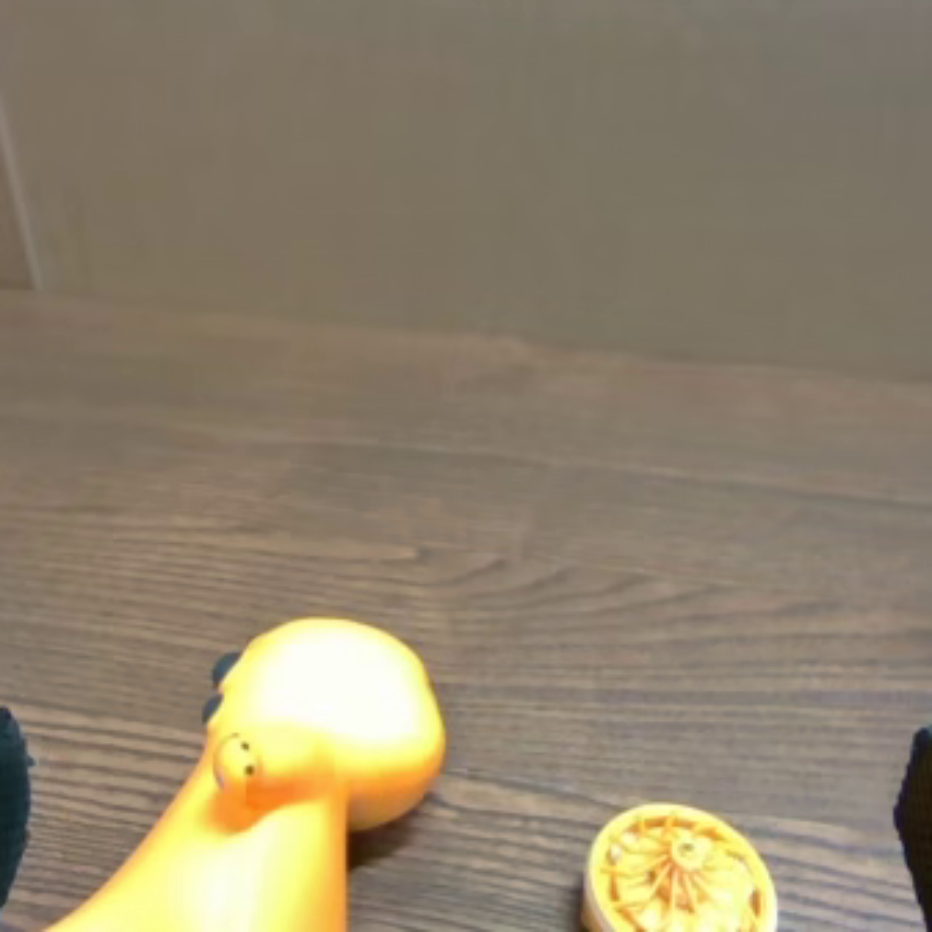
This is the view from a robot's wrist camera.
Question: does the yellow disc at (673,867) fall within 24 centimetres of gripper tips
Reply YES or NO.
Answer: YES.

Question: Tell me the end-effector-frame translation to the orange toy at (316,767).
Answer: Left by 3.8 centimetres, then down by 10.1 centimetres, then forward by 9.4 centimetres.

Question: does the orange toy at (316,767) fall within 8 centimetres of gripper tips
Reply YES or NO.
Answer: NO.

